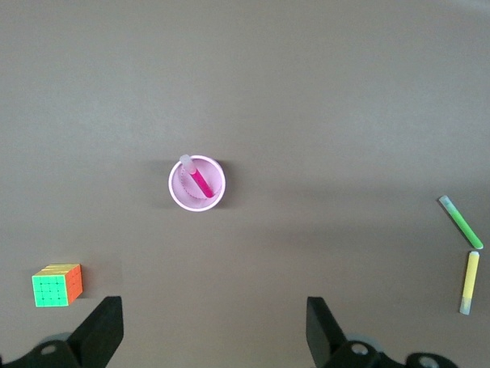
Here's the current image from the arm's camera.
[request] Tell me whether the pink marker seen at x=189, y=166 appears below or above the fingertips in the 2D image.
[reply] The pink marker seen at x=189, y=166 appears above the fingertips in the 2D image.
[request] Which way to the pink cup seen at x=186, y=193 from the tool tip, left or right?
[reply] Left, I think.
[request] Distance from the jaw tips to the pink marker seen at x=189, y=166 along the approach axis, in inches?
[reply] Close to 13.0 inches.
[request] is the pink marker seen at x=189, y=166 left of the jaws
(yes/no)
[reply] Yes.
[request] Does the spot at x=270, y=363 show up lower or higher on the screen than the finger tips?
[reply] The spot at x=270, y=363 is lower in the picture.
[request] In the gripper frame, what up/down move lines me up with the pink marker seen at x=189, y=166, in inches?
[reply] Move 3.2 inches up.
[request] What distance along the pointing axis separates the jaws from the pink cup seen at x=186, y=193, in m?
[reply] Still 0.421 metres.
